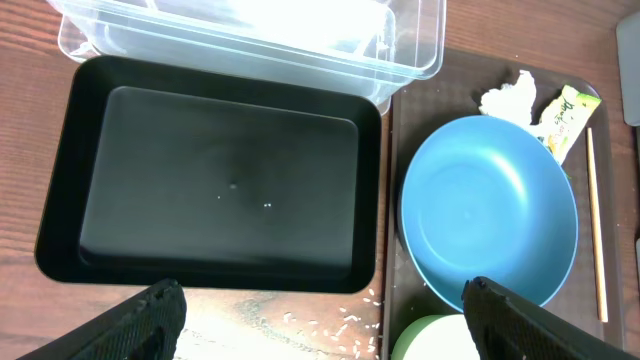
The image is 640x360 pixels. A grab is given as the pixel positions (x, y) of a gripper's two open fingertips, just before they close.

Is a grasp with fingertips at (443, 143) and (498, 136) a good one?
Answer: No

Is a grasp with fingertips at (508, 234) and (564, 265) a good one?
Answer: Yes

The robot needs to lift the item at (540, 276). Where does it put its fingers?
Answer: [[470, 108], [472, 171]]

